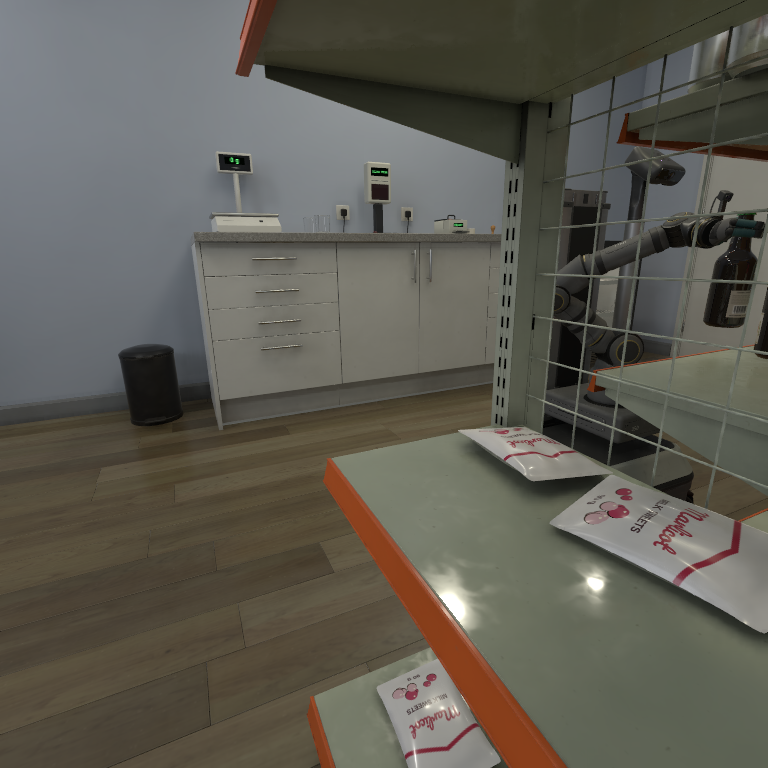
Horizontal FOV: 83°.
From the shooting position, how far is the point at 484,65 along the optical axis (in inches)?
18.15

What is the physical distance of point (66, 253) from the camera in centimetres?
216.4

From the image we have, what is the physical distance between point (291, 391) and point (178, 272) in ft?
3.016

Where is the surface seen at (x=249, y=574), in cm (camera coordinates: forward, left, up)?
(114.5, 35.4, -50.1)

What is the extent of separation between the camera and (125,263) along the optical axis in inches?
89.61

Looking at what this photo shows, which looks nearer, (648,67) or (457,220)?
(457,220)

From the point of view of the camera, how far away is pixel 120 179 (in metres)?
2.180

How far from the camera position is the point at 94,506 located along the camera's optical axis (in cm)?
147.5

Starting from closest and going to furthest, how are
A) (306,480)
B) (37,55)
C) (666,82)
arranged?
(306,480) → (37,55) → (666,82)

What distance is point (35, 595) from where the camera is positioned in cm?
108.5

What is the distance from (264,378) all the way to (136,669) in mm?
1399

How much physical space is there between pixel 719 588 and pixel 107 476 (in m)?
1.899

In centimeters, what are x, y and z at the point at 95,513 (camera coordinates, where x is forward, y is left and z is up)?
(143.4, 95.0, -42.6)

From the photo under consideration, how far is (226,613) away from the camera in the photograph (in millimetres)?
1020

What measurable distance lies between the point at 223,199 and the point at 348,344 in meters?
1.069

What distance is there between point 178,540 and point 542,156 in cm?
132.7

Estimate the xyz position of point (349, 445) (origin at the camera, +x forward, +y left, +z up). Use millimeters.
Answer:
(1922, 152, -271)

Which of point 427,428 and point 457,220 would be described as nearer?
point 427,428

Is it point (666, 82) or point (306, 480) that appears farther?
point (666, 82)

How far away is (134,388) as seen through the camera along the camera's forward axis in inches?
83.83

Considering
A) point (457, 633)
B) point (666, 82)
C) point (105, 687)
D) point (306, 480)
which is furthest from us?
point (666, 82)

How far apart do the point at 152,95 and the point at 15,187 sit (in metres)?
0.776

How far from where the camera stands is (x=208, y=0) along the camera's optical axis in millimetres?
2147
